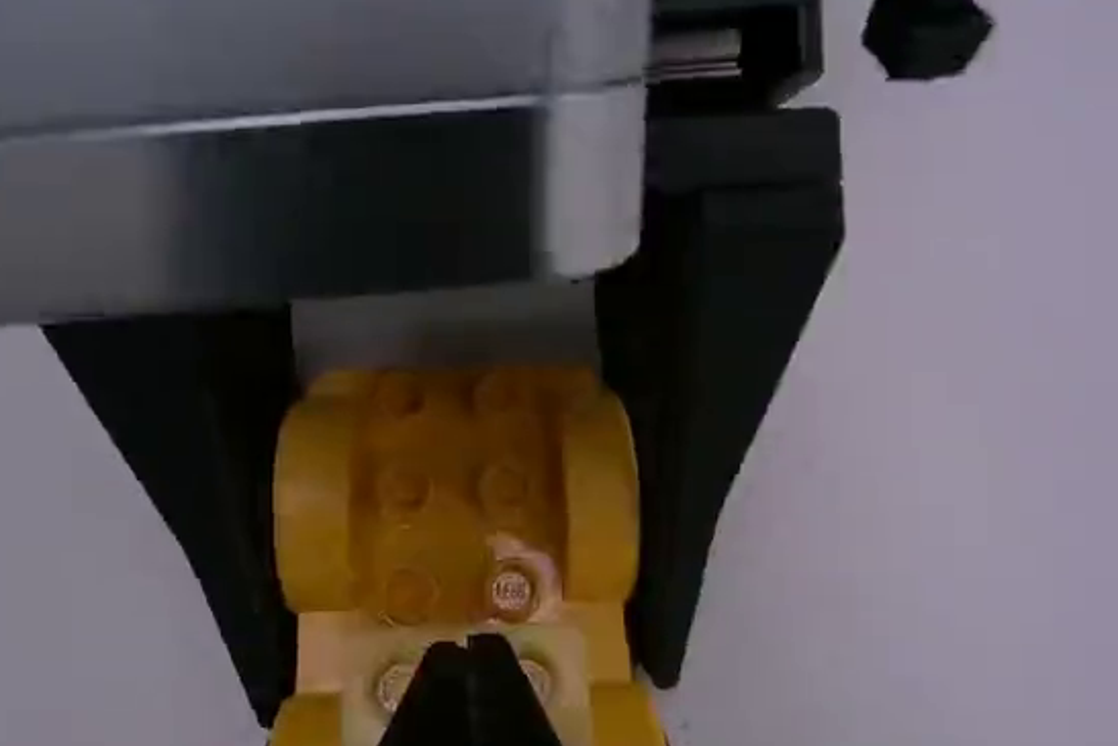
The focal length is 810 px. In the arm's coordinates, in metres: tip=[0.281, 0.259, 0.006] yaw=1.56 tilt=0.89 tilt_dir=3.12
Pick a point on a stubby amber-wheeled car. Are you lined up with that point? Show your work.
Stubby amber-wheeled car: at (454, 536)
Spot straight below the gripper: (471, 709)
Offset right in the picture ≈ -0.002 m
Offset up in the picture ≈ 0.021 m
Picture right, in the arm's axes = (cos(yaw), sin(yaw)) = (cos(1.56), sin(1.56)) = (0.011, 1.000)
Picture up, in the arm's axes = (-sin(yaw), cos(yaw)) = (-1.000, 0.011)
Move = offset right × picture right + offset up × picture up = -0.002 × (0.011, 1.000) + 0.021 × (-1.000, 0.011) = (-0.021, -0.002) m
New position = tip + move = (0.281, 0.259) + (-0.021, -0.002) = (0.260, 0.257) m
Distance to move = √((-0.021)² + (-0.002)²) = 0.021 m
Lined up (within 0.02 m)? 0.021 ≥ 0.02, so no
